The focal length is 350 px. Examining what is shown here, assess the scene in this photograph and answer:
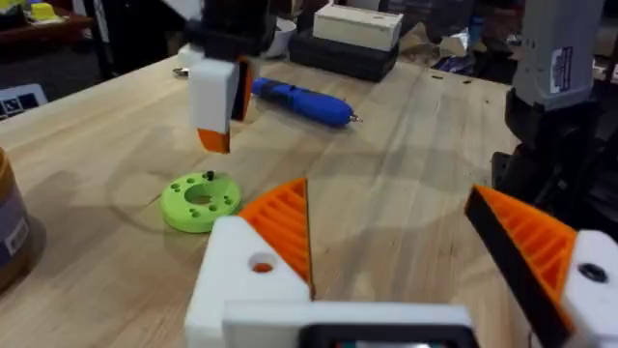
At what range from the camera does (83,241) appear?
0.356 m

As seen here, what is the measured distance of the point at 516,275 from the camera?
0.536 feet

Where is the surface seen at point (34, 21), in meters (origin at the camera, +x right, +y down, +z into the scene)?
(-1.002, -0.574, 1.295)

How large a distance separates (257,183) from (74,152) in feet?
0.832

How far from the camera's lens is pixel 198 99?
1.077ft

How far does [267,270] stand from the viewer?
0.137 metres

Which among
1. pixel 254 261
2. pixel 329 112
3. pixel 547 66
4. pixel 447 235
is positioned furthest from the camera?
pixel 329 112

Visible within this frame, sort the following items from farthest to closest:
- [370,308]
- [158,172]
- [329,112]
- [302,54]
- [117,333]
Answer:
1. [302,54]
2. [329,112]
3. [158,172]
4. [117,333]
5. [370,308]

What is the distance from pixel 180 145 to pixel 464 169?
426 mm

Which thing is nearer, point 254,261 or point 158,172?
point 254,261

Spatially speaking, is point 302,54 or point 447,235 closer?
point 447,235

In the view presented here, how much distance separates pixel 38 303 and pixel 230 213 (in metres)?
0.181

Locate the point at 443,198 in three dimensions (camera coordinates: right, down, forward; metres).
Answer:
(0.184, 0.028, 0.470)

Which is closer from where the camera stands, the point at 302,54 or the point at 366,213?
the point at 366,213

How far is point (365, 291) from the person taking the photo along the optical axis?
33.9 cm

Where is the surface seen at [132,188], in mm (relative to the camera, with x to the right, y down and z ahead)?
(-210, 14, 427)

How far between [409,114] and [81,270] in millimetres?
572

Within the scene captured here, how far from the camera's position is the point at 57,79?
2547 mm

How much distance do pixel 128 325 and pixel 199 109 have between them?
0.197 m

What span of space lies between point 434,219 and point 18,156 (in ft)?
1.770

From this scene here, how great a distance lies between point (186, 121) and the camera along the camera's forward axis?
573 mm

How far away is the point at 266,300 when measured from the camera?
4.74 inches

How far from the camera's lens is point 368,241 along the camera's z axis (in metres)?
0.392
